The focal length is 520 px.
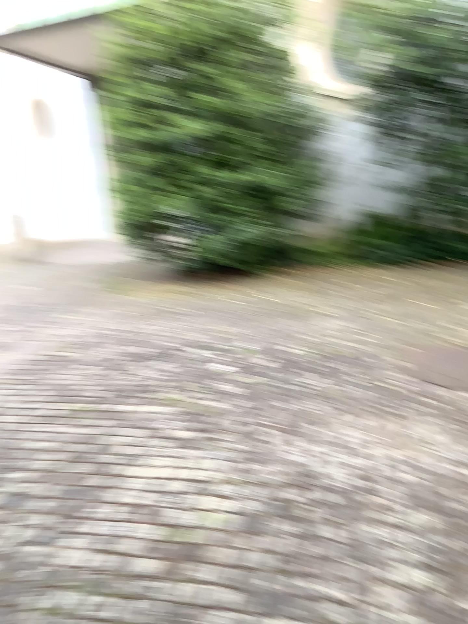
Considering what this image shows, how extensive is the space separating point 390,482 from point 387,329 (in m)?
2.52

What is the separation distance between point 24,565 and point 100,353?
9.06 ft

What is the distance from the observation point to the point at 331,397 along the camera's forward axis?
11.1 ft

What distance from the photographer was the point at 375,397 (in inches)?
131

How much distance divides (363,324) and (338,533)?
3.05 m

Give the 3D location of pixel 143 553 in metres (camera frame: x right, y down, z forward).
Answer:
(-0.37, 0.99, 2.12)

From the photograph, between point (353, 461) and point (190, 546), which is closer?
point (190, 546)

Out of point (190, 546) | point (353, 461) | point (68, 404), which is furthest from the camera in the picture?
point (68, 404)

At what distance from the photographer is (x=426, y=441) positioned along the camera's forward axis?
8.98 ft

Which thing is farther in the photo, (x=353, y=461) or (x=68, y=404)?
(x=68, y=404)

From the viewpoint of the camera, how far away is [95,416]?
3459mm

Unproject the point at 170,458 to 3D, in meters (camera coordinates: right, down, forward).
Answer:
(-0.35, 0.81, 2.84)

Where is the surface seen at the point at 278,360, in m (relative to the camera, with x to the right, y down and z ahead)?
(0.34, 0.41, 4.17)

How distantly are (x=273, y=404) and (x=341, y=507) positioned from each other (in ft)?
3.78

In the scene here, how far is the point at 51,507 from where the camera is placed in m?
2.50

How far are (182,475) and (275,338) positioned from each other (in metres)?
2.22

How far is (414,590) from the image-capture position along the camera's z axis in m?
1.79

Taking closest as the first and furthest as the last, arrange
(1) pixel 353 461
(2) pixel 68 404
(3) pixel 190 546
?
1. (3) pixel 190 546
2. (1) pixel 353 461
3. (2) pixel 68 404

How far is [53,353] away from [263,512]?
3237mm

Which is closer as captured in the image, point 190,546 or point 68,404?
point 190,546

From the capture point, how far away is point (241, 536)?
215 cm

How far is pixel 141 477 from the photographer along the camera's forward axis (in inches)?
105

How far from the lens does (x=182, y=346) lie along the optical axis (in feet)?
15.6
